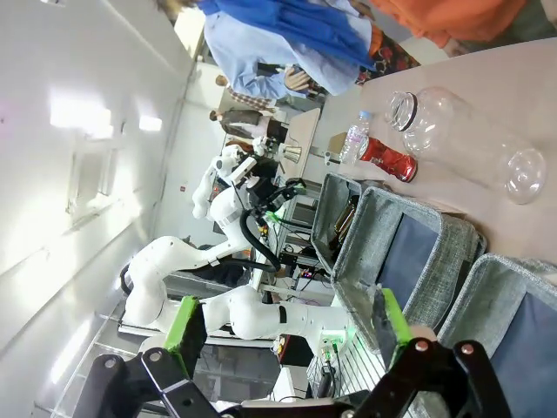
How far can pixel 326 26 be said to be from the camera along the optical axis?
0.890 metres

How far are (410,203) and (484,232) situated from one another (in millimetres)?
124

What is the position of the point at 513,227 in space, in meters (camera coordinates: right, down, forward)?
(0.311, 0.017, 0.338)

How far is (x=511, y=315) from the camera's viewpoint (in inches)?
11.63

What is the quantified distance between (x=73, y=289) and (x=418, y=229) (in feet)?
11.383

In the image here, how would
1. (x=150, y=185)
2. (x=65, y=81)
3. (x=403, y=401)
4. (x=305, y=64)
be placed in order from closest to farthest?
(x=403, y=401)
(x=305, y=64)
(x=65, y=81)
(x=150, y=185)

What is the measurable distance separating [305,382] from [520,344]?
1231 millimetres

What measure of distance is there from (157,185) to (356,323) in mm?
4903

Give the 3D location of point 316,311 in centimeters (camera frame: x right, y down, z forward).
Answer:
(12.4, 32.1, 102.0)

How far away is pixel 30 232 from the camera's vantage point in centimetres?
207.1

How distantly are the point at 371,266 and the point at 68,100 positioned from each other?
2.852 metres

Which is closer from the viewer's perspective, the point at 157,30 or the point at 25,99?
the point at 25,99

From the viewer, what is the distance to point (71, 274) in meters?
2.772

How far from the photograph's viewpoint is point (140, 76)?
3464mm

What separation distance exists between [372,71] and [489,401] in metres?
1.155

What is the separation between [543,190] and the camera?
0.973 ft

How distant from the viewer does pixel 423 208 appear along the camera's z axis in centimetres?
41.9

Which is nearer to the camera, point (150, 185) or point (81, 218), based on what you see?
point (81, 218)

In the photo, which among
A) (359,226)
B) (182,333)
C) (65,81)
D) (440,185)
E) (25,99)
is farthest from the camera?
(65,81)

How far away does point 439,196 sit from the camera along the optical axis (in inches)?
20.50

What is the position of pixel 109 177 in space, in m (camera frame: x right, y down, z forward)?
(-1.967, -0.439, 3.288)

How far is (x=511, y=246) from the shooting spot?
33.6 centimetres

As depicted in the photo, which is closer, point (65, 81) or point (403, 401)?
point (403, 401)
